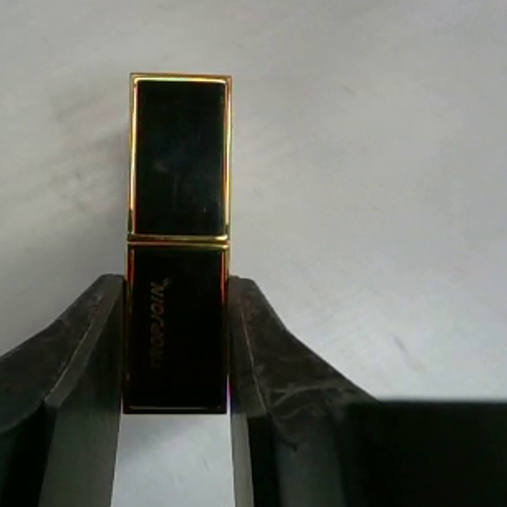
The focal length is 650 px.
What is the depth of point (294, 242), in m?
0.201
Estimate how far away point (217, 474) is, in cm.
19.4
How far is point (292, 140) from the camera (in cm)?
20.3
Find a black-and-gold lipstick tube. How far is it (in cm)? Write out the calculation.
Pixel: (178, 183)
Endpoints: (174, 411), (181, 76)
Size in pixels = √((181 - 174)² + (411 - 76)²) = 335 px
Actual size ≈ 7.0 cm
Distance from the camera = focal length · actual size / size in pixels = 650 · 7.0 / 335 = 13.6 cm
